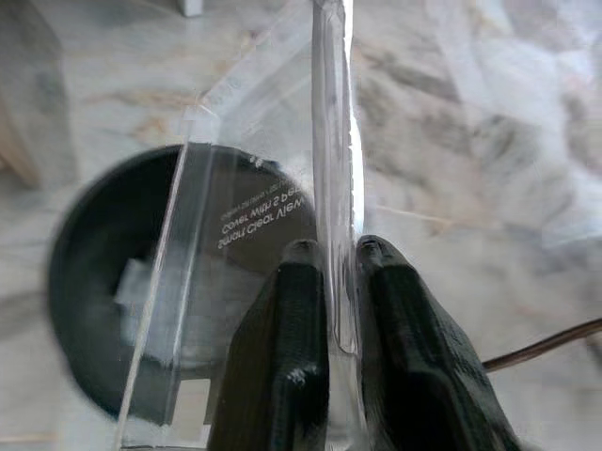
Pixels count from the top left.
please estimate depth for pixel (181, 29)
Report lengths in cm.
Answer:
82.8 centimeters.
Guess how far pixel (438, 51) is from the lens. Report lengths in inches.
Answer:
39.5 inches.
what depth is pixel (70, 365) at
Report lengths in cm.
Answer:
30.6 centimeters.
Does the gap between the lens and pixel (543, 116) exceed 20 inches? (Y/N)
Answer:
Y.
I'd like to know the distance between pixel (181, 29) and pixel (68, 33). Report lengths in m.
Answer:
0.232 meters.
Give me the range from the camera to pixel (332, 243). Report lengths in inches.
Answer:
3.6 inches.
